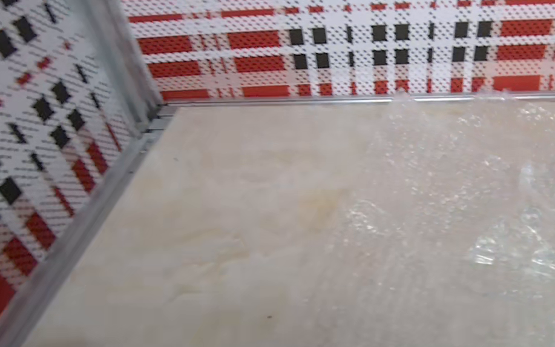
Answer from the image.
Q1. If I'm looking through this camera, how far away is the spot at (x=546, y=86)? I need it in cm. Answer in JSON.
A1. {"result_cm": 50.8}

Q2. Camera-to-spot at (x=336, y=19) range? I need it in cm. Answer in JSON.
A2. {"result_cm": 52.5}

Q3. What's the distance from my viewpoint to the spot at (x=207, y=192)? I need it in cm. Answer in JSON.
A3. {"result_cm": 46.3}

